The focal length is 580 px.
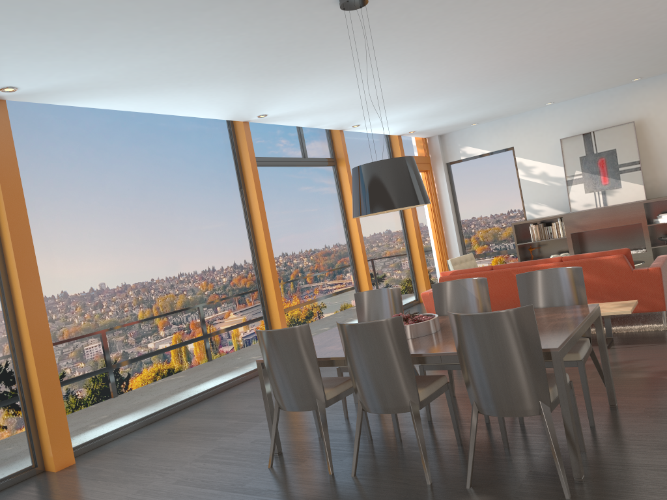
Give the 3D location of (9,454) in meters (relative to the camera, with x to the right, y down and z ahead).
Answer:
(-2.63, 1.71, 4.70)

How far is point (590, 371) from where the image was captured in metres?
4.82

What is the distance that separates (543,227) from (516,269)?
14.4 ft

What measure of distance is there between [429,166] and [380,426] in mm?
8010

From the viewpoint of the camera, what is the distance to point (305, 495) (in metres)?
3.46

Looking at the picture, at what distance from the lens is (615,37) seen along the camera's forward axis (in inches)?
259

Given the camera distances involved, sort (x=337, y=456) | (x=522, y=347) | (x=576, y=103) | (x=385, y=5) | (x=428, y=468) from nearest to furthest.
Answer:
(x=522, y=347) → (x=428, y=468) → (x=337, y=456) → (x=385, y=5) → (x=576, y=103)

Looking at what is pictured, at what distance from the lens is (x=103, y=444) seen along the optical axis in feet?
17.5

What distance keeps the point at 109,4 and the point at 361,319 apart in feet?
10.3

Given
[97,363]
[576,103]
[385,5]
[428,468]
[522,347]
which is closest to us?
[522,347]

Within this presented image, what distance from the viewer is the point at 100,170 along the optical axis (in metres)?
5.76

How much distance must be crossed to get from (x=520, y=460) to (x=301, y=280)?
5.02 metres

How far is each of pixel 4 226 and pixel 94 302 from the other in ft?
3.56

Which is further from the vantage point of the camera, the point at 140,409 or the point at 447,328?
the point at 140,409

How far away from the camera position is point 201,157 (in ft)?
22.6

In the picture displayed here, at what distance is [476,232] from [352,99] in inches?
212

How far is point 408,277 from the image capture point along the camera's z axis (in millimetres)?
10682

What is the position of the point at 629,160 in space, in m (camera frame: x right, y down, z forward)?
(4.96, -1.42, 9.69)

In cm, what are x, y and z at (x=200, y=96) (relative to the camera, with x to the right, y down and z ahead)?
(-135, -151, 584)

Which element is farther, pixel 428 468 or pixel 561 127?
pixel 561 127

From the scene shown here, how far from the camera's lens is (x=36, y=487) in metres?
4.50

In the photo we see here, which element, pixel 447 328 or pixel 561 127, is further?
pixel 561 127

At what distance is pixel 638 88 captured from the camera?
9.71 meters
